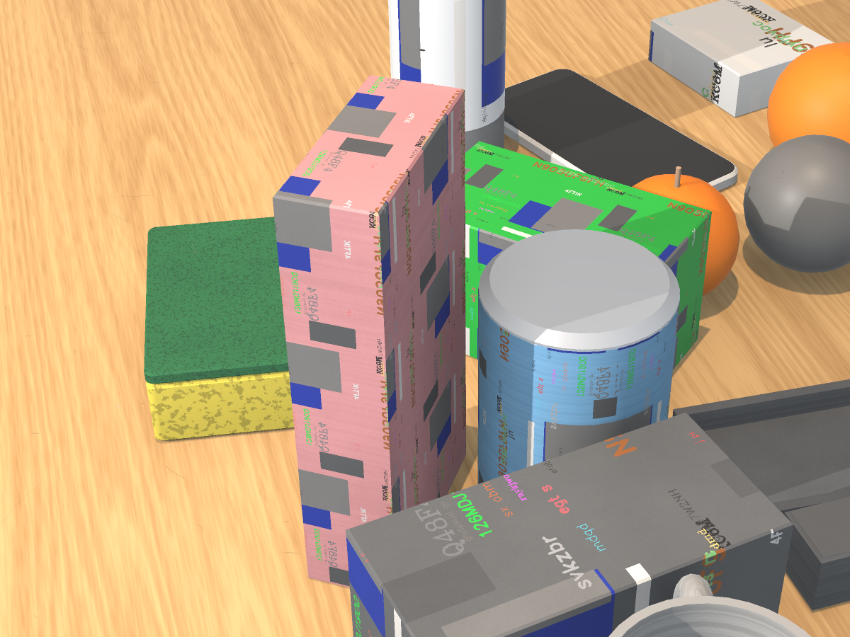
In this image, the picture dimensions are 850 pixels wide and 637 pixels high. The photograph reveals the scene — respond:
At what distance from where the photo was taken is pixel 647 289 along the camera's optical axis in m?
0.549

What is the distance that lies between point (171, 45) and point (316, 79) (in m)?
0.106

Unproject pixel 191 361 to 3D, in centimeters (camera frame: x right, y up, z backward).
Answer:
(-9.8, -1.8, -63.5)

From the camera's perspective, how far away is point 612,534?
50.0 cm

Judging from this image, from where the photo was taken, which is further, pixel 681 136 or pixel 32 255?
pixel 681 136

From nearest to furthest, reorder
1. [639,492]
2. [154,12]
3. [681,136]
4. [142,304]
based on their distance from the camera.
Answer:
[639,492] → [142,304] → [681,136] → [154,12]

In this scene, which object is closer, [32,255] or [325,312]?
[325,312]

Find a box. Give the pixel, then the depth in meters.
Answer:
[729,50], 0.876 meters

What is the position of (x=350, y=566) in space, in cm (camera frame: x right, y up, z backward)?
(-2.5, -8.4, -51.3)

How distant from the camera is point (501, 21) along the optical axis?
2.500 feet

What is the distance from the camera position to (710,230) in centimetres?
69.1

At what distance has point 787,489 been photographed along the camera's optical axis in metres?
0.618

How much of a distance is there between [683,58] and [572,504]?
0.452 metres

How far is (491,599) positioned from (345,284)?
0.366 feet

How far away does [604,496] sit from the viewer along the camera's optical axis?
51.5 centimetres

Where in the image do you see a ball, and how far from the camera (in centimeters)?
(802,204), 70.2 centimeters

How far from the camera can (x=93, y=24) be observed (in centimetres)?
98.3

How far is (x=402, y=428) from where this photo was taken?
1.777 ft

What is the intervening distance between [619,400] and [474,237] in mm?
137
